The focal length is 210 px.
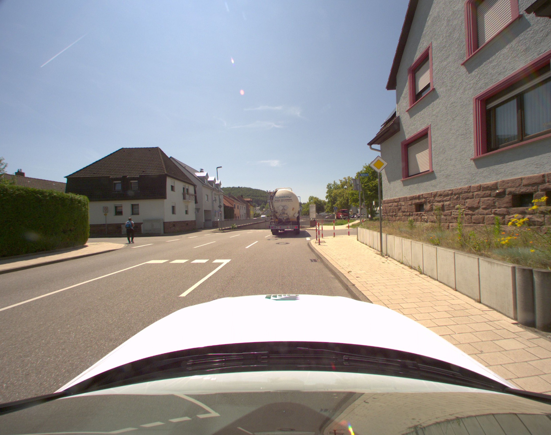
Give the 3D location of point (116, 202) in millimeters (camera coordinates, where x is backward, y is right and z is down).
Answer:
(-23625, -18679, -1564)

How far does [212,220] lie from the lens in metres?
40.9

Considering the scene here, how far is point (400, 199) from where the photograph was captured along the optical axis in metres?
9.62

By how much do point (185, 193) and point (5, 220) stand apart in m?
22.5

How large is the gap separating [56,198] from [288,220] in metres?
13.1

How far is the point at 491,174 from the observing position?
551 cm

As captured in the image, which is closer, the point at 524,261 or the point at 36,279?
the point at 524,261

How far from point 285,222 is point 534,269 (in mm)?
14328

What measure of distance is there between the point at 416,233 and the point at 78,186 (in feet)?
106

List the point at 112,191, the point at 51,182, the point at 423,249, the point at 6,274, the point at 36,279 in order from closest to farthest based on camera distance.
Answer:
1. the point at 423,249
2. the point at 36,279
3. the point at 6,274
4. the point at 112,191
5. the point at 51,182

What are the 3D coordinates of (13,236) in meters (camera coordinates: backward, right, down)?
(-7.56, -9.75, 0.72)

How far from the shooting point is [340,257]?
268 inches

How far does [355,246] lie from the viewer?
28.7 ft

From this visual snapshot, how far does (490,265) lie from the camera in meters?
2.85

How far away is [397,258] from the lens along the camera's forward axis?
5.90 m

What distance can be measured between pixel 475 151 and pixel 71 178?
34.5 metres

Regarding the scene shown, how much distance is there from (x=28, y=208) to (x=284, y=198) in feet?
43.0

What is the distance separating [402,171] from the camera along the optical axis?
9449mm

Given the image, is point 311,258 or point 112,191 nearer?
point 311,258

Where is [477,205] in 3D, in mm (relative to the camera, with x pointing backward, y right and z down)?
(-5883, 5642, -311)

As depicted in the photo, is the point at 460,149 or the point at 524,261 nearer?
the point at 524,261

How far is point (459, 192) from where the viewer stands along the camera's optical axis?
6.46 meters

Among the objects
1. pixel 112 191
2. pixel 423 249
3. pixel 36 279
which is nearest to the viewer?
pixel 423 249
